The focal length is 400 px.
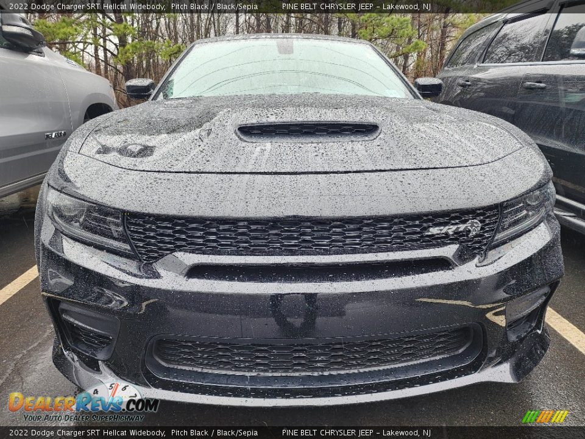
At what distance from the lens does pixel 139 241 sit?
3.87 feet

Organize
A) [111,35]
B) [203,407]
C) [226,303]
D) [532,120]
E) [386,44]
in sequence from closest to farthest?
1. [226,303]
2. [203,407]
3. [532,120]
4. [111,35]
5. [386,44]

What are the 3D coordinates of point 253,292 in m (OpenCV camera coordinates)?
(-0.11, 0.20, 1.11)

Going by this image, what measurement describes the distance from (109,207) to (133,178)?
111 mm

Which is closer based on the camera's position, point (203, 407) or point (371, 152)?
point (371, 152)

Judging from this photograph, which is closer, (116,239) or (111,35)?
(116,239)

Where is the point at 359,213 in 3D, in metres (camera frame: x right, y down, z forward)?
(0.19, -0.02, 1.13)

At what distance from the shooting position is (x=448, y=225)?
1.19 m

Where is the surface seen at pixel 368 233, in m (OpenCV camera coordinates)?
(0.22, 0.04, 1.16)

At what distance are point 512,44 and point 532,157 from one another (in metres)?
2.71

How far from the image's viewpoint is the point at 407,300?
1144 millimetres

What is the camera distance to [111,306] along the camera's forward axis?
117 cm

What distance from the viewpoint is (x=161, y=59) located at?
9.73 metres

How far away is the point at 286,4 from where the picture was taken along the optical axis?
11.4 m

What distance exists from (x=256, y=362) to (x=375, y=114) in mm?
1040

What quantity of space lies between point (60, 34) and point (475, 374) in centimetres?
911

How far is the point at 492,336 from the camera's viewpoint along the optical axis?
126 centimetres

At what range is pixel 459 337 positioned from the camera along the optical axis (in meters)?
1.29

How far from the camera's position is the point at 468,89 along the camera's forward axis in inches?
151

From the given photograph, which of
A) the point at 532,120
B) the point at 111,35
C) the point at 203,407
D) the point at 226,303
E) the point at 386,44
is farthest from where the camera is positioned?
the point at 386,44

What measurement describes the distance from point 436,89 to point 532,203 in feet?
5.67

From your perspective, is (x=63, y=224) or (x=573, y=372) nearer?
(x=63, y=224)

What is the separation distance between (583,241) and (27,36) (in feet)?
14.7
